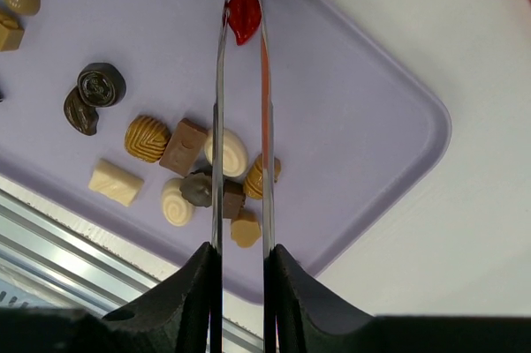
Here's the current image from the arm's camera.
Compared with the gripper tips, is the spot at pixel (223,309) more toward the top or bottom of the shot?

bottom

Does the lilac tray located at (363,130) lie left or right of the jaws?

right

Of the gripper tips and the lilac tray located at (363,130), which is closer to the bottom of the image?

the gripper tips

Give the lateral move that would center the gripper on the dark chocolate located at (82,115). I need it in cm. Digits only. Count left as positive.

10.9

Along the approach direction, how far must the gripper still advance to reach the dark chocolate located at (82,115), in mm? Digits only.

111

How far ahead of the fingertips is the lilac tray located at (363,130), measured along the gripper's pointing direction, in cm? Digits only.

11.7

